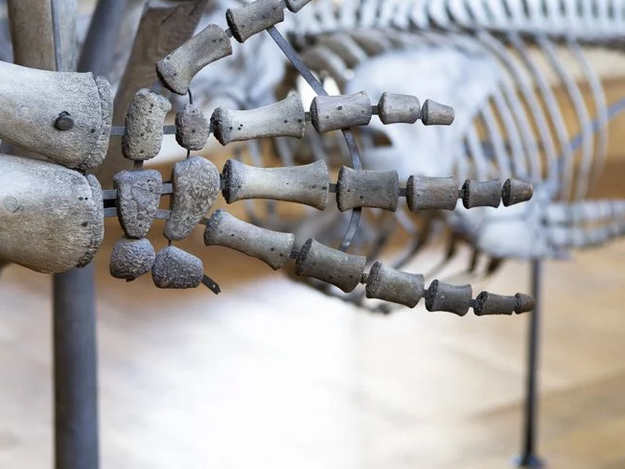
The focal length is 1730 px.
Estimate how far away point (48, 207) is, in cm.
286.5
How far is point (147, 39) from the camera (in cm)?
339.6
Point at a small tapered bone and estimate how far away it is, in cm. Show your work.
Location: (277, 183)
Edge pixels: (222, 180), (327, 185)
Size in pixels = sqrt((327 - 222)**2 + (185 - 180)**2) = 105 px
Physical size ~ 18.4 cm
Distance = focal length * physical size / size in pixels = 1730 * 18.4 / 105 = 303.2 cm
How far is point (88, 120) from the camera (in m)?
2.868
